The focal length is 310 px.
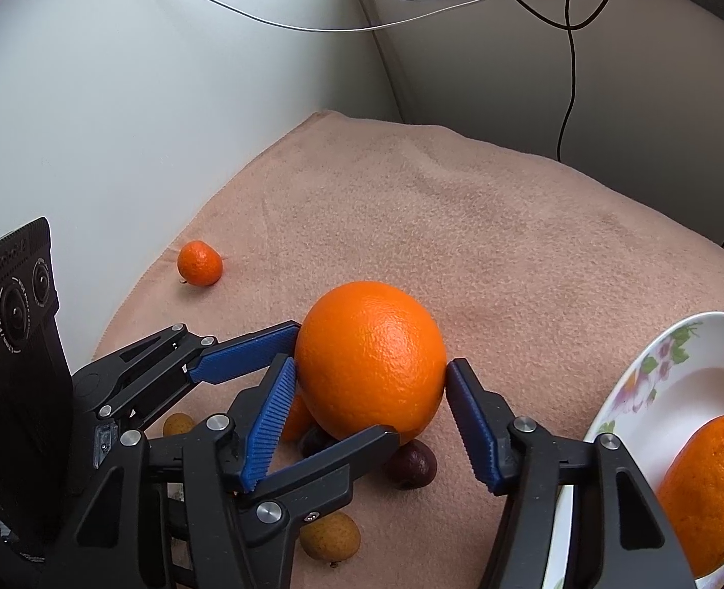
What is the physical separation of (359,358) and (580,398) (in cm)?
10.8

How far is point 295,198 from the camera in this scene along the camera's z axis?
0.259m

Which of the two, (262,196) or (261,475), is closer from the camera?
(261,475)

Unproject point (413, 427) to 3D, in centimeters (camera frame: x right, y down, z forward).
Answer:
(1.9, 5.0, 10.7)

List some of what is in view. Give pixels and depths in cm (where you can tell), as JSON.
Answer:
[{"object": "blanket", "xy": [493, 227], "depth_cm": 17.6}, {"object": "plate", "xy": [670, 394]}]

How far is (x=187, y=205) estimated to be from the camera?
0.925ft

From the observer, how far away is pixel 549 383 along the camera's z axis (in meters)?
0.124

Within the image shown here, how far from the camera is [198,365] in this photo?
0.125m

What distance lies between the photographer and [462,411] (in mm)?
95

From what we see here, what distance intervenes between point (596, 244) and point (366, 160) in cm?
19.5

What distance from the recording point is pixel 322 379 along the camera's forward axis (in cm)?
10.8

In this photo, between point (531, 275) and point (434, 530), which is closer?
point (434, 530)

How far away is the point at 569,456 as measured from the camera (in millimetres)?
63

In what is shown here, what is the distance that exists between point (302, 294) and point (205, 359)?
8.7 centimetres

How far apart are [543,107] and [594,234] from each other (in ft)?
0.677

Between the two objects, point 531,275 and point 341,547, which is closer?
point 341,547

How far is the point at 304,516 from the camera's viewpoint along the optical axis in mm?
68

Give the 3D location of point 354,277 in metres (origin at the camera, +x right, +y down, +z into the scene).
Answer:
(-0.005, -0.011, 0.196)
